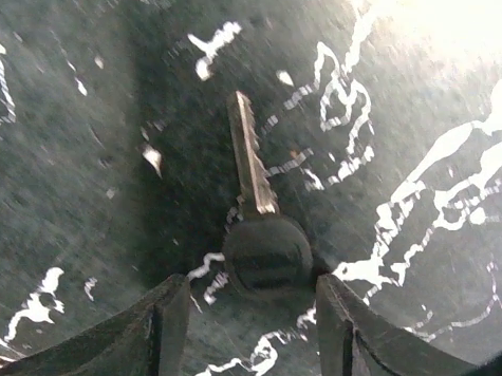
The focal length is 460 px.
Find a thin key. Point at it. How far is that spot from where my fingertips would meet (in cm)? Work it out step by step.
Where the fingertips would meet: pixel (250, 284), depth ~ 14.9 cm
Thin key: pixel (256, 193), depth ~ 13.4 cm
Forward = object depth - fingertip depth = 13.4 - 14.9 = -1.5 cm
Right of the fingertips ~ 0.3 cm
Down from the fingertips ~ -2.8 cm
Distance = sqrt(forward**2 + right**2 + down**2) = sqrt((-1.5)**2 + 0.3**2 + (-2.8)**2) = 3.2 cm
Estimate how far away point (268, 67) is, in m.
0.12
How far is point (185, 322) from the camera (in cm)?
13.6
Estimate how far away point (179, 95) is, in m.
0.12
